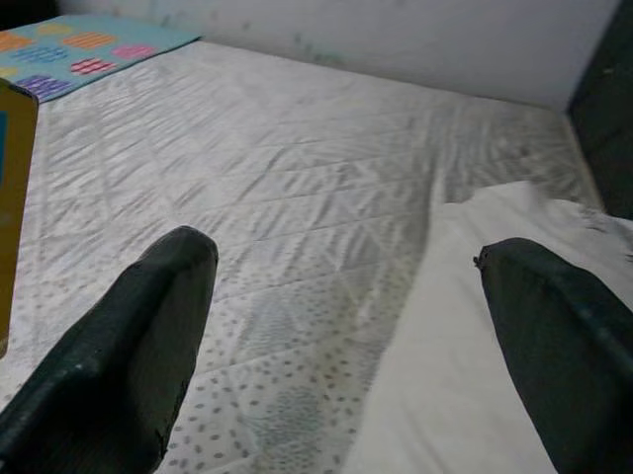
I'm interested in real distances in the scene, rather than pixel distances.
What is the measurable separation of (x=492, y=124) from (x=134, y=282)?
3.557 feet

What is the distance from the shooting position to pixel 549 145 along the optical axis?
94.3 centimetres

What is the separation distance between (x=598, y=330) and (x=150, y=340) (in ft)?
0.23

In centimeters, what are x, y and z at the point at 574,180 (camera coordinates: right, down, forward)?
(53.2, -10.8, 83.7)

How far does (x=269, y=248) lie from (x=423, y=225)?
10.57 inches

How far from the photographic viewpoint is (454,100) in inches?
43.81

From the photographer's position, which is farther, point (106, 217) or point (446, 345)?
point (106, 217)

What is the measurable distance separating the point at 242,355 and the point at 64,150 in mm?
600

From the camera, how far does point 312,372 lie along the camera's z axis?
464 millimetres

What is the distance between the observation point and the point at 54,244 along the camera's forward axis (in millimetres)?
587

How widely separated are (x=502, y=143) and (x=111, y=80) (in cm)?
100.3

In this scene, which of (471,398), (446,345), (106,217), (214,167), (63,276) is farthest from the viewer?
(214,167)

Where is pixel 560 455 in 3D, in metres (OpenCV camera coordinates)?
(0.044, 0.040, 0.073)

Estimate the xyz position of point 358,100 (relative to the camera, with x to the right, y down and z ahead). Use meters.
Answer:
(0.107, -0.353, 1.075)

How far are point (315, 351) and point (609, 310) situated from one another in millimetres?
443

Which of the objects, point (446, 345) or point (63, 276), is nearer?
point (446, 345)

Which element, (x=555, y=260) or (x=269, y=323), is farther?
(x=269, y=323)

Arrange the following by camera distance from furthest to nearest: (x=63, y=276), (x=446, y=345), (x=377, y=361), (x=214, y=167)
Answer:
1. (x=214, y=167)
2. (x=63, y=276)
3. (x=377, y=361)
4. (x=446, y=345)

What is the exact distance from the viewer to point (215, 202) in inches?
27.06

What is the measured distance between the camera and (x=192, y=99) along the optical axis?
1.00m

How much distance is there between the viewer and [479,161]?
2.862ft

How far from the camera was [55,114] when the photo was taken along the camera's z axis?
0.90 m

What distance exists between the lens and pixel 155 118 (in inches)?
35.61
